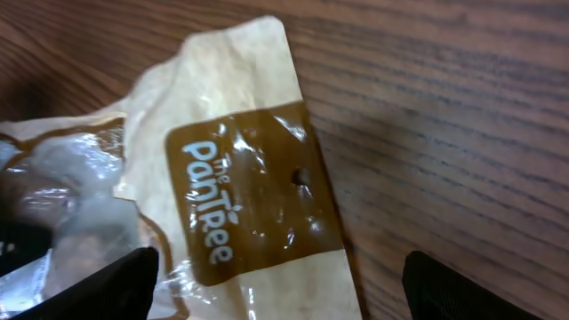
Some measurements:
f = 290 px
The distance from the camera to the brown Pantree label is 130 mm.
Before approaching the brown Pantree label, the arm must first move 13 mm to the left and 4 mm up.
